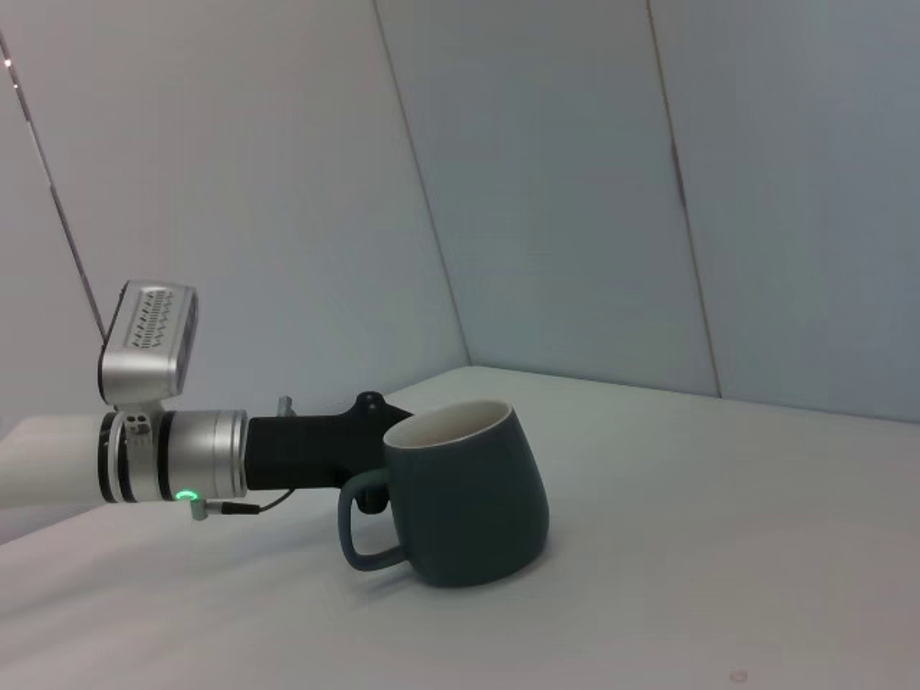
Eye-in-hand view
<question>I want to know how far the cup is from the camera. Tell me briefly.</question>
<answer>The camera is 49.4 cm from the cup.</answer>
<question>Tell me if the cup would slide into a 8 cm opening without touching the sides. Answer yes or no.</question>
<answer>No</answer>
